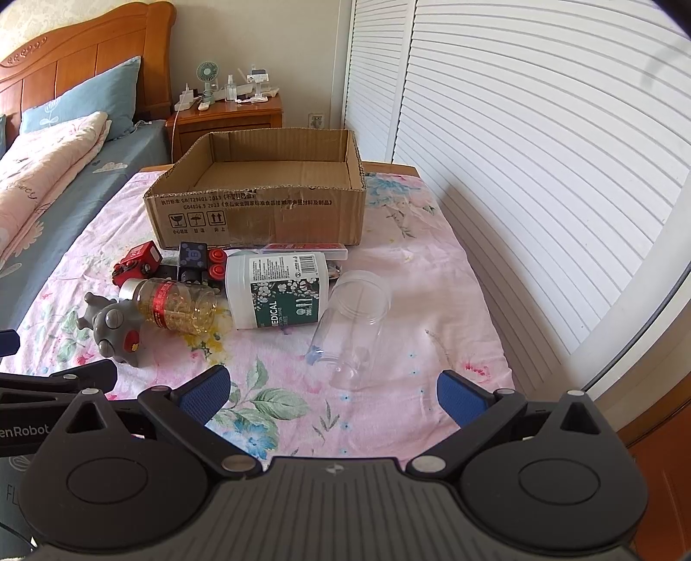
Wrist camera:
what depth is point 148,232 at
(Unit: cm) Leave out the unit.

39.2

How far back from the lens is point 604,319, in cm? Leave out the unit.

28.9

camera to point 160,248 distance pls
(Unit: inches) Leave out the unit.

14.3

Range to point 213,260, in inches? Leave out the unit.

12.2

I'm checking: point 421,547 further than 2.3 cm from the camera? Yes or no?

yes

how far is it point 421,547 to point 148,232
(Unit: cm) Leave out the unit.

46.6

